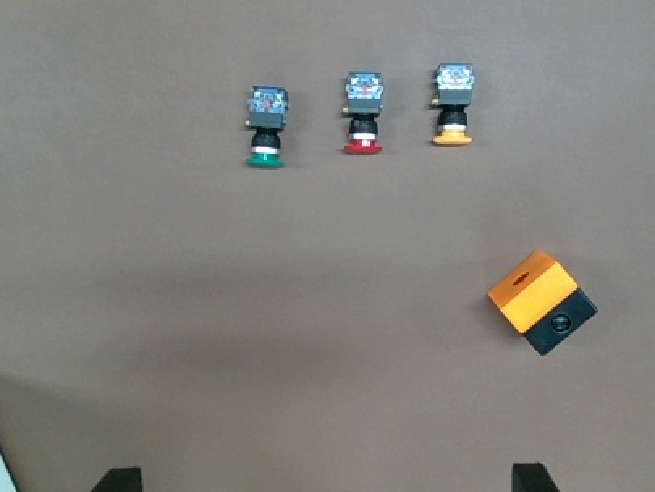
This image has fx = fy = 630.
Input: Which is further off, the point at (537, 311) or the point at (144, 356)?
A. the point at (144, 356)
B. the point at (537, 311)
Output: A
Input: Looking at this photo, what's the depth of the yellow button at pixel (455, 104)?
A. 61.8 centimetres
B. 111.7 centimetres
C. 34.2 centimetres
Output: A
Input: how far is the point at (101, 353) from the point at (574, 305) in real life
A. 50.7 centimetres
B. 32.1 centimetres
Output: A
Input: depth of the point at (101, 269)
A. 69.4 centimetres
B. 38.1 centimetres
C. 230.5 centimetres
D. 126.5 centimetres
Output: A
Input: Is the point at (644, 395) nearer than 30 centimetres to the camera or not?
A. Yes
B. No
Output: B
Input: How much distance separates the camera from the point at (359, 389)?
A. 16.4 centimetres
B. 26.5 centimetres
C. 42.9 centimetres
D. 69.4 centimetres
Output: D
